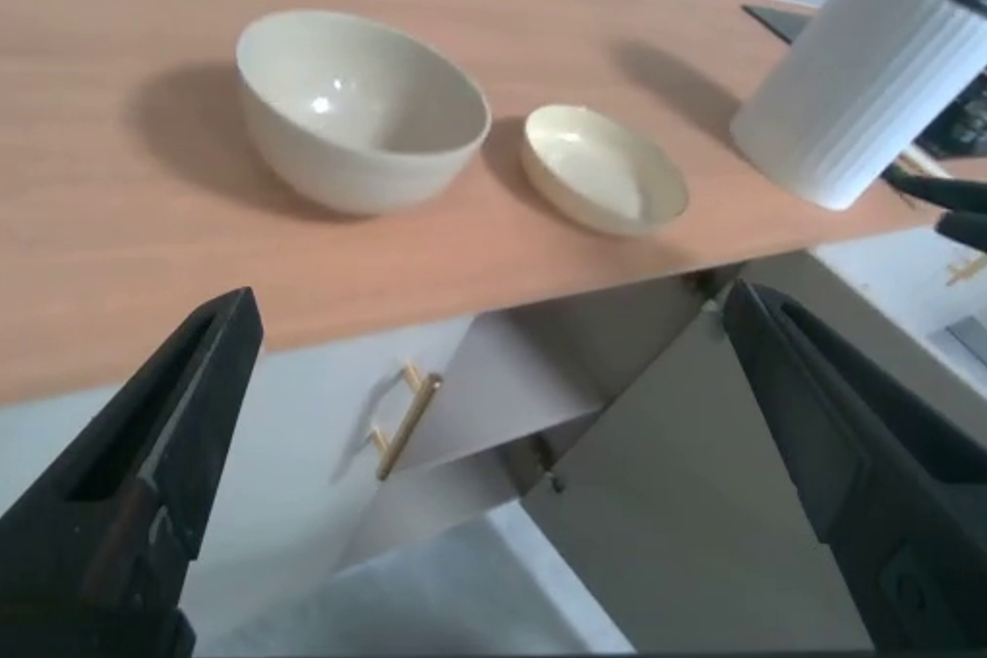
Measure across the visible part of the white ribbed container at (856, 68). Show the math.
Real size ≈ 14.1 cm
Edges: (809, 22), (919, 130)
Apparent size = √((919 − 809)² + (130 − 22)²) = 154 px
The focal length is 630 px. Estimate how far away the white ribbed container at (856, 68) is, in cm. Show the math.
Distance from the camera = focal length × real size / apparent size = 630 × 14.1 / 154 = 57.7 cm
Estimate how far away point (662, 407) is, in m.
0.779
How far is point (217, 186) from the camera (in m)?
0.329
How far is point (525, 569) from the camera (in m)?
1.115
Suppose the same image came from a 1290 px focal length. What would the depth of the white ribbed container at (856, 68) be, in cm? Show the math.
Distance from the camera = focal length × real size / apparent size = 1290 × 14.1 / 154 = 118.1 cm
